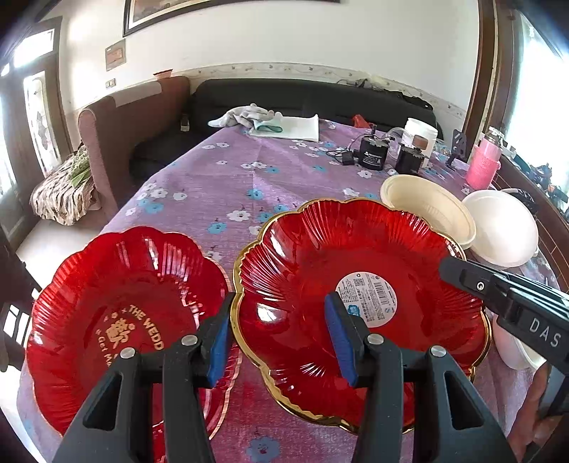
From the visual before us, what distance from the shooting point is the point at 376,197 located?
0.31 meters

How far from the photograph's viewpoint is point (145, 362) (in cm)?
6.2

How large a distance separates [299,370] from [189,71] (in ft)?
6.66

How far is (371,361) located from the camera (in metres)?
0.07

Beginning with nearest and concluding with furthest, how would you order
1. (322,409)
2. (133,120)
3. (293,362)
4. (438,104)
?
(322,409), (293,362), (133,120), (438,104)

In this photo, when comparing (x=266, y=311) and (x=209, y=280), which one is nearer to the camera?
(x=266, y=311)

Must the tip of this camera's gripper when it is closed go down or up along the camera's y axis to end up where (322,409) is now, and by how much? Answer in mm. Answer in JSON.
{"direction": "down", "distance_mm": 38}

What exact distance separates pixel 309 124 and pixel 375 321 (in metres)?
0.56

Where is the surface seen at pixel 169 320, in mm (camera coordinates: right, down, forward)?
(-95, 67, 157)

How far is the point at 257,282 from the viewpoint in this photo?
12.7 centimetres

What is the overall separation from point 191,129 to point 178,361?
5.343ft

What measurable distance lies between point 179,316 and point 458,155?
73.4 centimetres

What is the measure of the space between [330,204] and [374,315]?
89 mm

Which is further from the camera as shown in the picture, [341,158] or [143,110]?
[143,110]

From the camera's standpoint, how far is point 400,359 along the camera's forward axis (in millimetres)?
63

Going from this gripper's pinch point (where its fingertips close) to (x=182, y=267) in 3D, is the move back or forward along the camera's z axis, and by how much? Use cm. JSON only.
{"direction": "forward", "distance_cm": 3.7}

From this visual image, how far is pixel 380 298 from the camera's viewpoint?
133 millimetres

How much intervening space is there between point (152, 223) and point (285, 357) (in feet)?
0.74

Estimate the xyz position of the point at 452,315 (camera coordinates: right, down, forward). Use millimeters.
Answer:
(116, 52, 110)

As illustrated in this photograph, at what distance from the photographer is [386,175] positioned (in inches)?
14.89

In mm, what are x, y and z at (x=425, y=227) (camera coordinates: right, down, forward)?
(113, -10, 148)

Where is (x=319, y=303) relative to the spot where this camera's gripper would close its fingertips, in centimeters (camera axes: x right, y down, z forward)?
(2.3, 0.5, 0.3)

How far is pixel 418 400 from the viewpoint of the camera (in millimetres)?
52

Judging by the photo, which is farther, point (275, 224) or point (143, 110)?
point (143, 110)

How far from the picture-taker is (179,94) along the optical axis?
4.043 feet

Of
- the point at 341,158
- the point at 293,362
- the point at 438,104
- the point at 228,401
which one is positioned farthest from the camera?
the point at 438,104

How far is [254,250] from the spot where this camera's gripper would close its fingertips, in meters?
0.03
